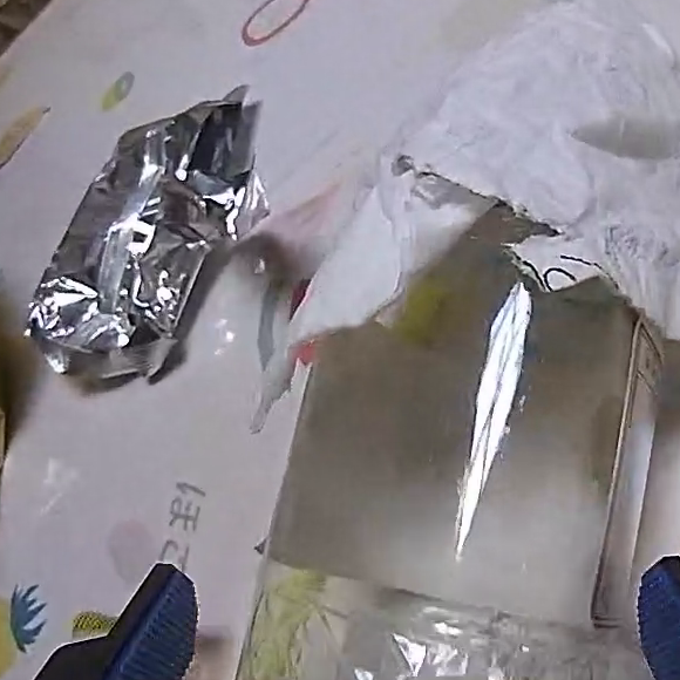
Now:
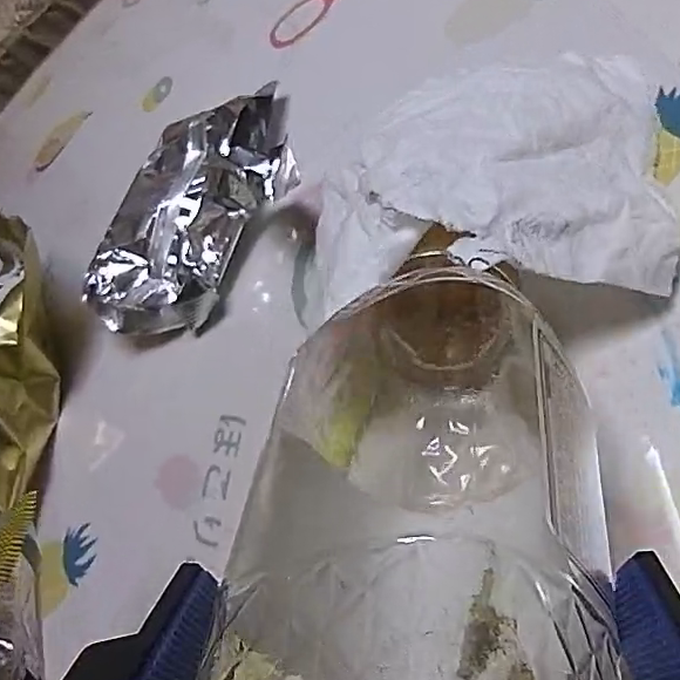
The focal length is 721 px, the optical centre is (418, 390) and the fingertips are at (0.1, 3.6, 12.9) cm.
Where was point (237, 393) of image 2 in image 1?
[195, 455]
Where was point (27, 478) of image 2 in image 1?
out of view
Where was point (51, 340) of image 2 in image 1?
out of view
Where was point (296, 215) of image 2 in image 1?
[264, 245]
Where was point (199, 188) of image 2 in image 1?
[155, 210]
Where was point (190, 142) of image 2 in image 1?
[147, 154]
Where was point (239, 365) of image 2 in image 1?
[198, 420]
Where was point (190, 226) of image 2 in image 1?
[143, 257]
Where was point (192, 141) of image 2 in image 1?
[150, 153]
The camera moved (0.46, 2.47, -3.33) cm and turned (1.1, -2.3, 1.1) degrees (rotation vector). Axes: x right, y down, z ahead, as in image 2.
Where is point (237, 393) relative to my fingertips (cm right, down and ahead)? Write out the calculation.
Match in image 1: (195, 455)
Lens distortion: small
Without the rotation = (195, 455) rotated by (-1.1, 2.3, -1.1) degrees = (227, 472)
Parallax in y = 472 − 393 = 79 px
Pixels from centre = 472 − 390 = 82 px
Depth = (focal length × move down − pixels from centre × move ahead) / parallax = (721 × 2.47 − 82 × (-3.33)) / 79 = (1780.87 − (-273.06)) / 79 = 2053.93 / 79 = 26.0 cm
Right of the camera = (x − centre x) × depth / focal length = (237 − 418) × 26.0 / 721 = -6.5 cm
Down from the camera = (y − centre y) × depth / focal length = (393 − 390) × 26.0 / 721 = 0.1 cm
From the fingertips = (right, down, depth) − fingertips = (-6.5, 0.1, 26.0) − (0.1, 3.6, 12.9) = (-6.6, -3.5, 13.1) cm
Between the fingers? no
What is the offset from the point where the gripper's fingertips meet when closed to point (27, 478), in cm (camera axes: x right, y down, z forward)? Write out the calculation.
Match in image 1: out of view, so can't triangulate
Depth ≈ 29.3 cm
Right of the camera ≈ -17.9 cm
Down from the camera ≈ 4.1 cm
From the fingertips = (right, down, depth) − fingertips = (-17.9, 4.1, 29.3) − (0.1, 3.6, 12.9) = (-18.0, 0.5, 16.4) cm
Between the fingers? no
